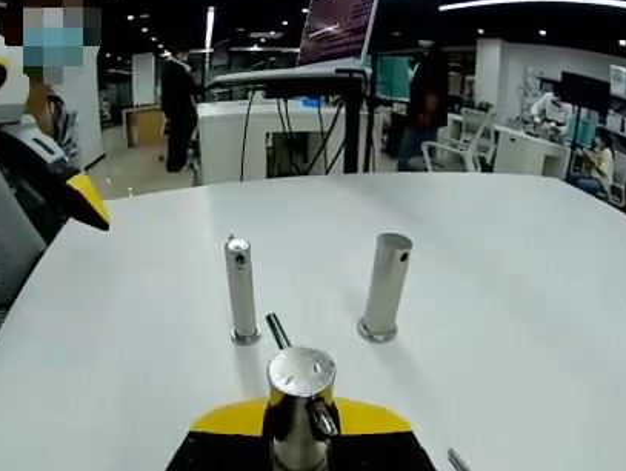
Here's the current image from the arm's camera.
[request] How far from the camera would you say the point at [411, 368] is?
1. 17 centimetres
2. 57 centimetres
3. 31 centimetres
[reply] 1
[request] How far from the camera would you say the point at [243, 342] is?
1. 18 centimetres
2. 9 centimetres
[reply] 1
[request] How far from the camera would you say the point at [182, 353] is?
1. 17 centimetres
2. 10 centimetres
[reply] 1
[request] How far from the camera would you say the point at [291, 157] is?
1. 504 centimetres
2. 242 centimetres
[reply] 2
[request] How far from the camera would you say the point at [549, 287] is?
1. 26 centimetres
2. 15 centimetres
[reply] 1
